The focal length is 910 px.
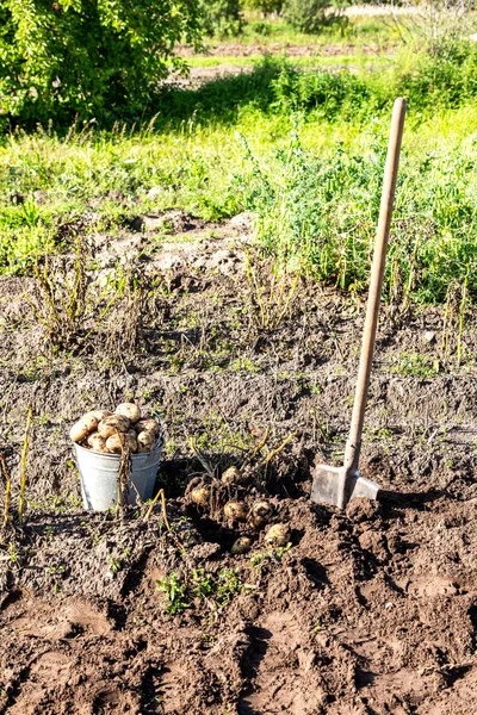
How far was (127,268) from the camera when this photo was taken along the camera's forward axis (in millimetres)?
5438

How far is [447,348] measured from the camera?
489cm

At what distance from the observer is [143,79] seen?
10.4m

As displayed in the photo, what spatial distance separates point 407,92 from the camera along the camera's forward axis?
10.8 metres

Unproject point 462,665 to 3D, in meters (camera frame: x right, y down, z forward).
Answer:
(0.76, 1.05, 3.10)

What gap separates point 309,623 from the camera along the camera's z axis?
10.7ft

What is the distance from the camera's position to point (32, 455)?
407 centimetres

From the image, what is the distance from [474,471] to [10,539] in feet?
6.88

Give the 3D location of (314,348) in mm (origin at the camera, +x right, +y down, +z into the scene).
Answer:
(419, -50, 5031)

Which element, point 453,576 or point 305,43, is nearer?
point 453,576

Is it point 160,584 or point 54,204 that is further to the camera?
point 54,204

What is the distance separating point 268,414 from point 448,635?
160 cm

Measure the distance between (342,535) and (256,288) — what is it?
1.80 meters

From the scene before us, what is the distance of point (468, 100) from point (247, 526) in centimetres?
831

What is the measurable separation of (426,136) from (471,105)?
2.05 metres

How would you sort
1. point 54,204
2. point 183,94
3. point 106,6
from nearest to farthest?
point 54,204 < point 106,6 < point 183,94

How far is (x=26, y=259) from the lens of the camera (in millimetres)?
6047

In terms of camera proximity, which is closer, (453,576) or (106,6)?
(453,576)

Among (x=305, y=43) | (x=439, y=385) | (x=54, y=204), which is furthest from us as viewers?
(x=305, y=43)

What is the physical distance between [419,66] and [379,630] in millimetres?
9113

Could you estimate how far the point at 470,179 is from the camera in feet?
19.9

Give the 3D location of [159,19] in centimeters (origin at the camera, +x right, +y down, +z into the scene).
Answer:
(-86, -366, 984)

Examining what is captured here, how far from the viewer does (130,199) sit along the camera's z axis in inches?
279
